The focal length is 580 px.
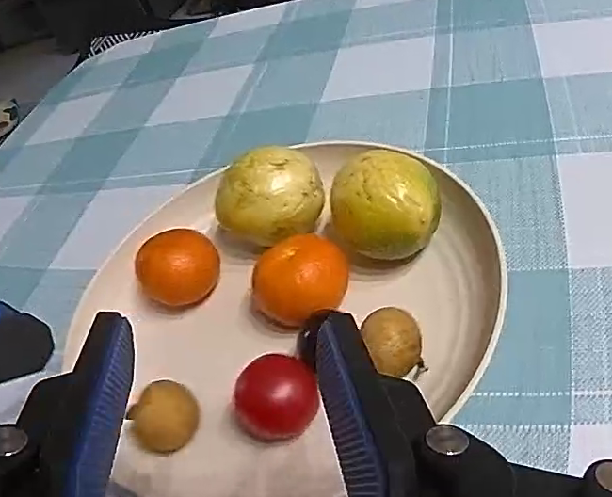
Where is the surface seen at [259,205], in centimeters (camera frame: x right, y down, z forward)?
(-1.9, -1.8, 23.7)

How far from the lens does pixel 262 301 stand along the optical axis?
22.1cm

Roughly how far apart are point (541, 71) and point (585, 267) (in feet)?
0.473

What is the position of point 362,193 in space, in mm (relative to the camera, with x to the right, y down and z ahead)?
(21, -20, 213)

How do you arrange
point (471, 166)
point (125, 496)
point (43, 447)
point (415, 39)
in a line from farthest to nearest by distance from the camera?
point (415, 39) → point (471, 166) → point (125, 496) → point (43, 447)

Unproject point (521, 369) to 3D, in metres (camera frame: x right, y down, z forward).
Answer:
(0.078, 0.044, 0.195)

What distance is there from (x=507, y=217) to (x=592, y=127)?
0.075 meters

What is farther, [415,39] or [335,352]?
[415,39]

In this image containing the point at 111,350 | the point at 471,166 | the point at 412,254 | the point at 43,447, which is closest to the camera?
the point at 43,447

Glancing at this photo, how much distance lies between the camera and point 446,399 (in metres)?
0.180

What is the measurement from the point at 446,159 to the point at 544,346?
118 mm

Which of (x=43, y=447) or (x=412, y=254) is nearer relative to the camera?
(x=43, y=447)

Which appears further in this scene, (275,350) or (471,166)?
(471,166)

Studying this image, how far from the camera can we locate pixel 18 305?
12.53 inches

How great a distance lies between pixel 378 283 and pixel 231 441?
0.277 ft

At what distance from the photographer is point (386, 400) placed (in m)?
0.095

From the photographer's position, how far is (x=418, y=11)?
0.403m

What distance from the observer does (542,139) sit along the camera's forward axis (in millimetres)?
269

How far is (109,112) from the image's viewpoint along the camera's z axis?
46.5cm

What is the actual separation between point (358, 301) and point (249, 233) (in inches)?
2.13

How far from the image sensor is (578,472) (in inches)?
6.44

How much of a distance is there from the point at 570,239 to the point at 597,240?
12mm

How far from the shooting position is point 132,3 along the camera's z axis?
1.712m
